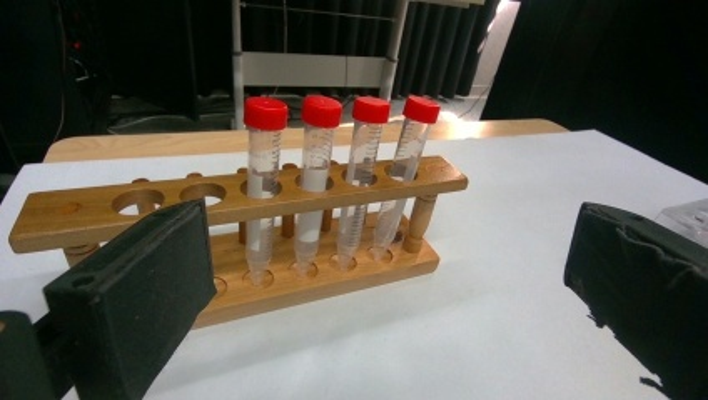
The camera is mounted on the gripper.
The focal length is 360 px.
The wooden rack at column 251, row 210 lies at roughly 18.7 centimeters from the camera.
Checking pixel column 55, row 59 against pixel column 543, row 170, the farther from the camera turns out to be pixel column 55, row 59.
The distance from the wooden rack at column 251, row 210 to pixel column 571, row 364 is 22.4 centimeters.
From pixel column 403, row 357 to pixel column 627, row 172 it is 47.5 centimeters.
